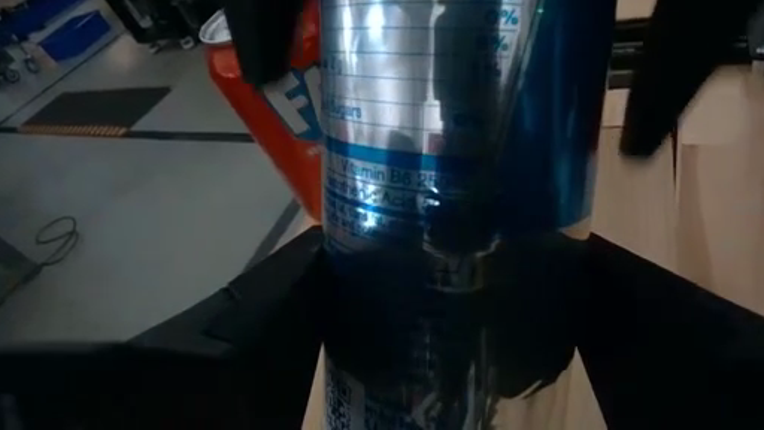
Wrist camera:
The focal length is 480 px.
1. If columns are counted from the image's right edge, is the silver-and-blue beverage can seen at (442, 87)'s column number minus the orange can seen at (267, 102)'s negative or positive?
negative
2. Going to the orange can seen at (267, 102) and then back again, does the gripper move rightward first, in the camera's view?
no
